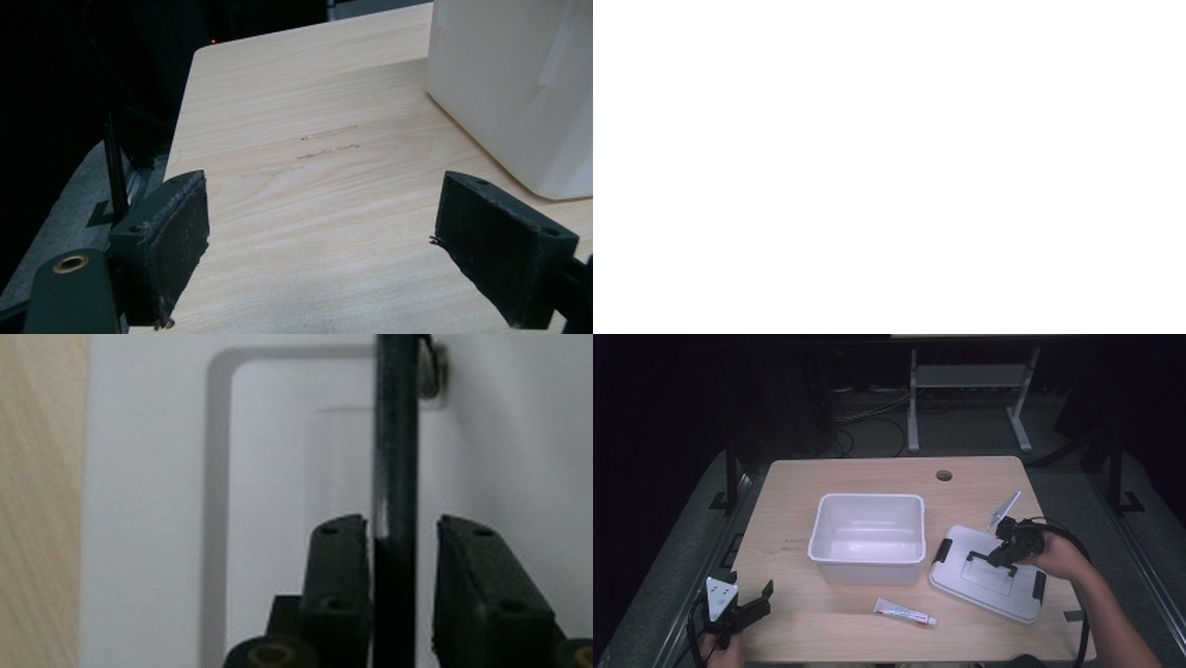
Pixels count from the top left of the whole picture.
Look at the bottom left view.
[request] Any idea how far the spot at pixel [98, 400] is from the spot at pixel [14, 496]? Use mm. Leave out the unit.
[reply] 49
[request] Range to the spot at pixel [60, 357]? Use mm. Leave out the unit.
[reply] 185
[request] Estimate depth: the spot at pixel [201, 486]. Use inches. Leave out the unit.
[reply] 6
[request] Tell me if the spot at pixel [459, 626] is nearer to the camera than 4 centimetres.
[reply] no
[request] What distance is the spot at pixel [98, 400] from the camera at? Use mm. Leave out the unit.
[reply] 160
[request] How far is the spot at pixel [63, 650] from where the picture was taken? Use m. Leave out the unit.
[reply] 0.18
